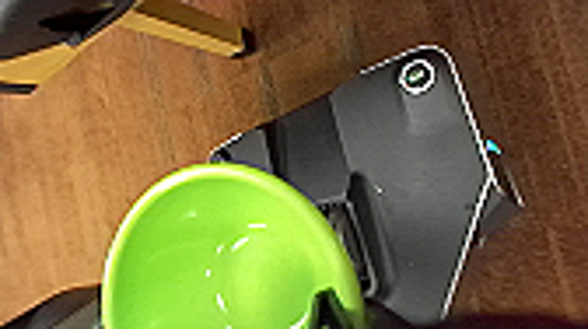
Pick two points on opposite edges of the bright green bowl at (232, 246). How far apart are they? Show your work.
Real span ≈ 10.6 cm
Endpoints: (113, 246), (341, 246)
Span in pixels = 341 - 113 = 228 px
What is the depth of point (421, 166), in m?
0.530
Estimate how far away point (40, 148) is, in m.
2.219
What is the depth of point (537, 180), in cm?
68.9
